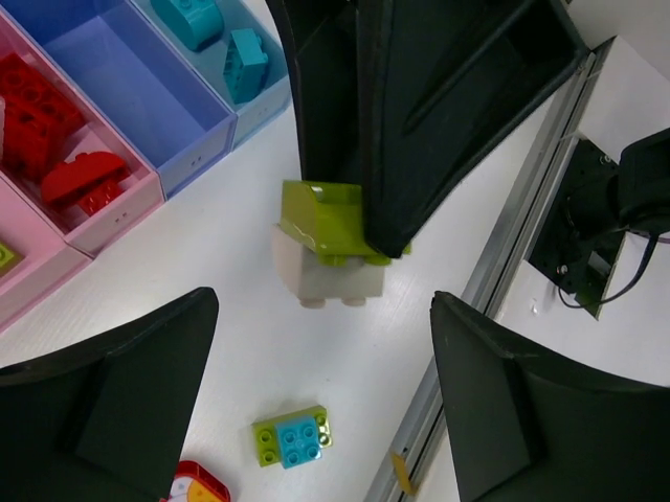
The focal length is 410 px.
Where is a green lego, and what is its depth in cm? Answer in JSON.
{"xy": [321, 213], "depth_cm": 12.3}
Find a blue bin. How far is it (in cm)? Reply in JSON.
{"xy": [101, 41], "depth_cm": 35.9}
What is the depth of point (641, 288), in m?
0.522
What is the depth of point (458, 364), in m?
0.114
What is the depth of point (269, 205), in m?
0.388
